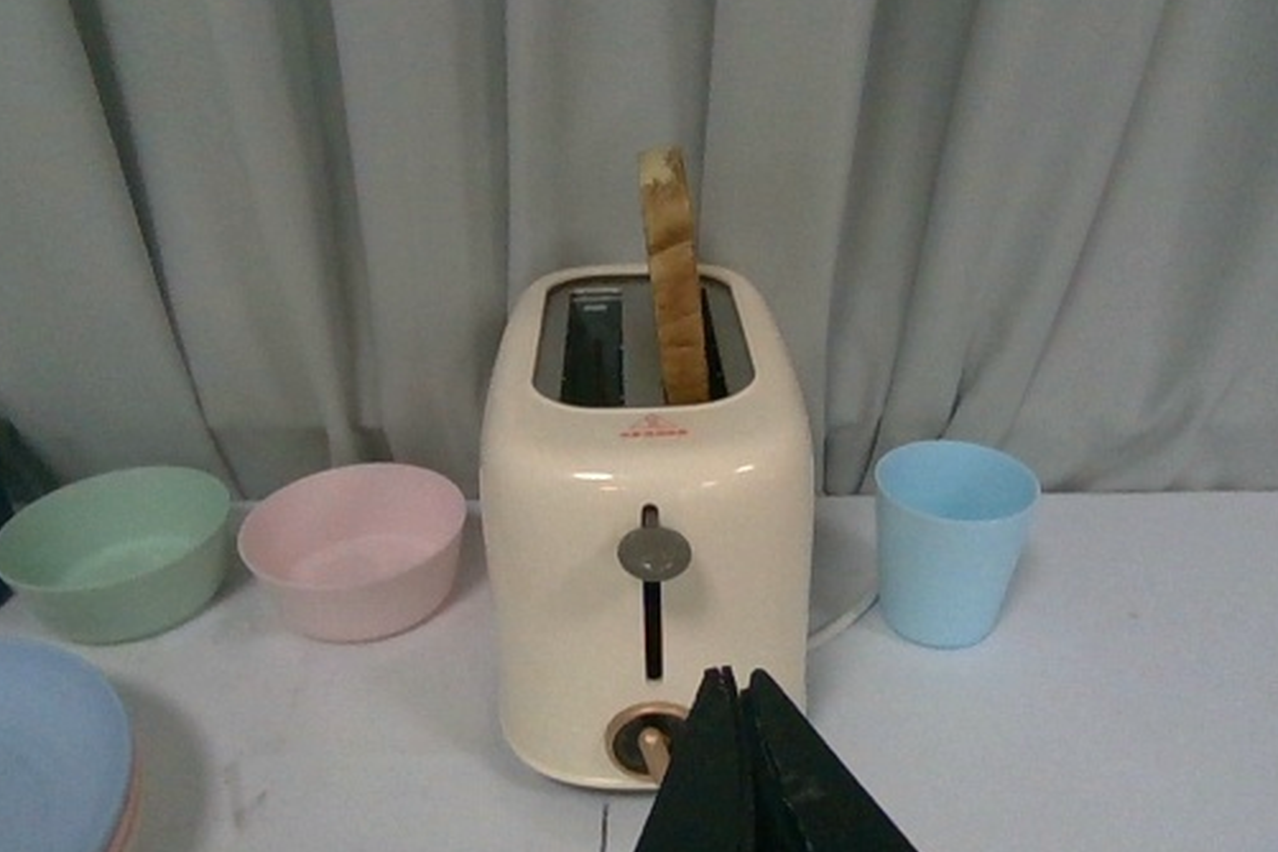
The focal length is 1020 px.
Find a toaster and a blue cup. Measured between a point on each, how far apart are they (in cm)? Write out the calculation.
Toaster: at (644, 519), depth: about 34.5 cm
Blue cup: at (955, 498), depth: about 51.2 cm
Gap in the image plane: about 16.2 cm
Depth gap = 51.2 - 34.5 = 16.7 cm
Distance = sqrt(gap in the image plane^2 + depth gap^2) = sqrt(16.2^2 + 16.7^2) = 23.3 cm
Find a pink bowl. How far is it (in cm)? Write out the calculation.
Position in the image: (353, 544)
Edges: (241, 553), (457, 553)
Span in pixels = 457 - 241 = 216 px
Real span: about 11.0 cm
Distance from the camera = focal length * real span / span in pixels = 1020 * 11.0 / 216 = 51.9 cm
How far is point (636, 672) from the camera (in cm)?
37.8
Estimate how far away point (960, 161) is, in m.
0.482
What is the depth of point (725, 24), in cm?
45.0
